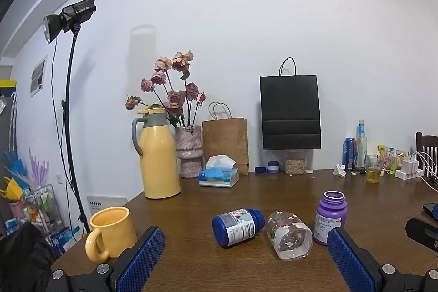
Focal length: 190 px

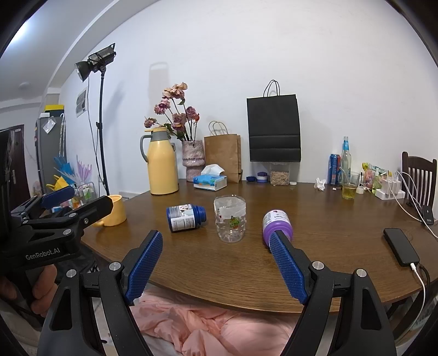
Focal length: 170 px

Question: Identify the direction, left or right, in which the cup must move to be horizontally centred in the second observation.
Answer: right

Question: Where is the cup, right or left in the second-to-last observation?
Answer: right

